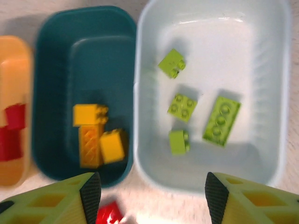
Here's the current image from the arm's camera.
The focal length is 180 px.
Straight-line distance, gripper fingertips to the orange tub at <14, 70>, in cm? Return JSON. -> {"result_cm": 39.7}
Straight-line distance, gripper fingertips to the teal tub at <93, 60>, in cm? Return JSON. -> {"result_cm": 27.3}
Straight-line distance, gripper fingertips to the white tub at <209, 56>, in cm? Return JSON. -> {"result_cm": 22.4}
